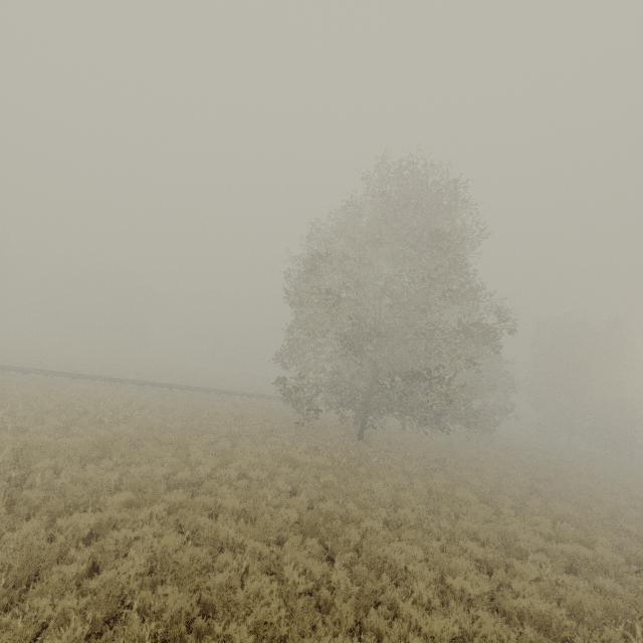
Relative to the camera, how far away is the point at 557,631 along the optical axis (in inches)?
245

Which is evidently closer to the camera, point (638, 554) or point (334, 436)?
point (638, 554)

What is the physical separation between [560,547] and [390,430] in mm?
16840

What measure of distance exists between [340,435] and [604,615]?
15.4 m

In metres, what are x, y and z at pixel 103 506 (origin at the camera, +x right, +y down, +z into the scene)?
(-4.91, 4.19, 7.26)

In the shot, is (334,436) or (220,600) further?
(334,436)

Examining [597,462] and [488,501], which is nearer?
[488,501]

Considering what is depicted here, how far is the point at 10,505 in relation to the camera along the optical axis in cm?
668

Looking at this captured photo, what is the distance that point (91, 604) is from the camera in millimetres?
4719

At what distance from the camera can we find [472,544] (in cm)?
846

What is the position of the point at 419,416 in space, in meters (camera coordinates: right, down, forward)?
(6.53, 6.33, 21.42)

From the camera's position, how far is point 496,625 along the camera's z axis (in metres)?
5.39

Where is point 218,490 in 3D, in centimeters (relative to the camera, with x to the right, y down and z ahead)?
(-299, 492, 934)

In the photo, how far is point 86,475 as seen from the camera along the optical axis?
9047 millimetres

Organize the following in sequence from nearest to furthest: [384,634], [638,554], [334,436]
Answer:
[384,634], [638,554], [334,436]

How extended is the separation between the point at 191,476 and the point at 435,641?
7.11 meters

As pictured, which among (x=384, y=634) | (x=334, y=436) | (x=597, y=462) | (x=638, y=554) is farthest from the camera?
(x=597, y=462)

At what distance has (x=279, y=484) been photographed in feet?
33.7
